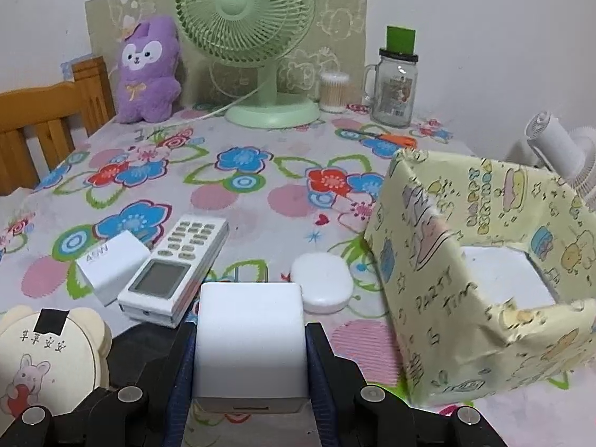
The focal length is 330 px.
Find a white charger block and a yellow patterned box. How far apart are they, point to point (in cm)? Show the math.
White charger block: at (251, 330), depth: about 11.0 cm
Yellow patterned box: at (463, 347), depth: about 12.0 cm
Offset in the image plane: about 9.8 cm
Depth offset = 12.0 - 11.0 = 1.0 cm
Total distance = sqrt(offset in the image plane^2 + depth offset^2) = sqrt(9.8^2 + 1.0^2) = 9.9 cm
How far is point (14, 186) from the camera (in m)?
0.783
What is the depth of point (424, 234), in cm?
16.0
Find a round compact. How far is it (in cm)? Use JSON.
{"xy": [325, 280], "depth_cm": 23.3}
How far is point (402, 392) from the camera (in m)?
0.179
